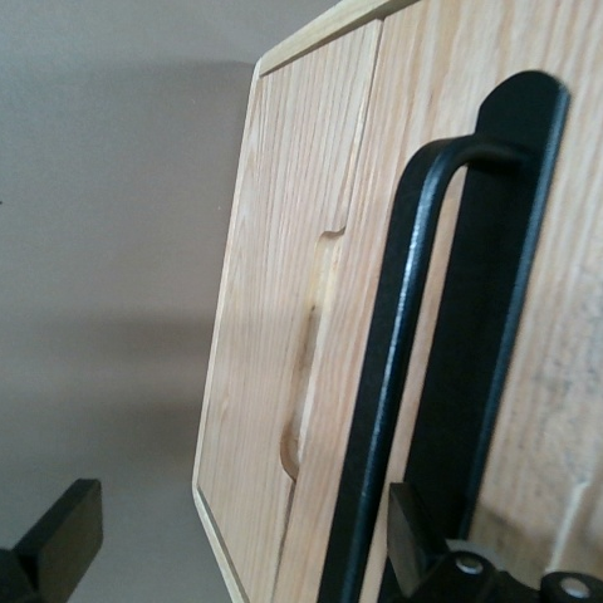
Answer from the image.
How much should the claw move across and up or down to aim at the long black bar handle at [391, 377]?

Right 4.1cm; up 4.0cm.

